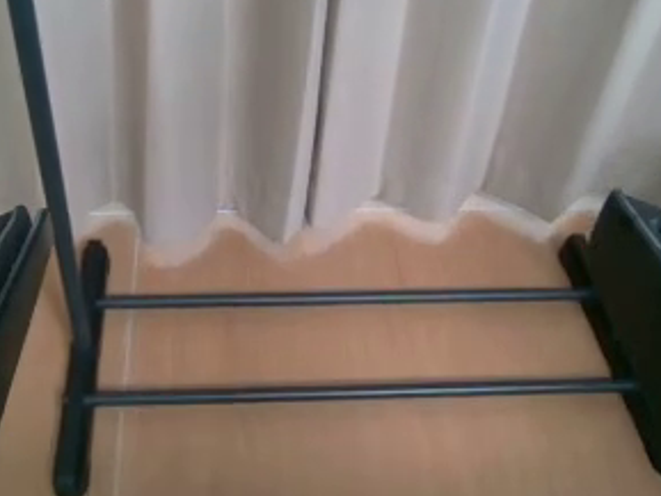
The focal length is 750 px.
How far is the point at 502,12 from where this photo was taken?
987mm

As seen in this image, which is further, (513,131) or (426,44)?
(513,131)

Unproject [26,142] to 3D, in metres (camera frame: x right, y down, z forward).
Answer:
(-0.437, -0.152, 1.036)

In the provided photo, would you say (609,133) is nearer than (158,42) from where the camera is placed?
No

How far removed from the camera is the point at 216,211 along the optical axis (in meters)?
1.187

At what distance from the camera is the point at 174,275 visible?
44.31 inches

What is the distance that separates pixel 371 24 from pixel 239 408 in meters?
0.527

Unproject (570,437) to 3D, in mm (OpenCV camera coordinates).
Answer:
(308, 247, 994)

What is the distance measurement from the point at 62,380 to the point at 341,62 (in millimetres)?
560

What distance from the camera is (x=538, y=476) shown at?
3.112 feet

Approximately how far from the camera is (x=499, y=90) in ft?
3.626

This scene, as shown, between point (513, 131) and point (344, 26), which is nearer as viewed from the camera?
point (344, 26)

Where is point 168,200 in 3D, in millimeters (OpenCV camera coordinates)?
(-243, -72, 1092)

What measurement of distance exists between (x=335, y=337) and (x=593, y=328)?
38.1 cm

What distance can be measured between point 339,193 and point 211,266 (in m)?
0.228

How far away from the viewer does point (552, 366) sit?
1.074 meters

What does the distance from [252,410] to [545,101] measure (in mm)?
615

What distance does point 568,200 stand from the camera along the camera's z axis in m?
1.226

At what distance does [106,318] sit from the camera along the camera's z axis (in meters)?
1.052

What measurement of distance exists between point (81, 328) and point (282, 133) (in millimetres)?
381

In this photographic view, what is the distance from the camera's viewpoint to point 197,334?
1049mm
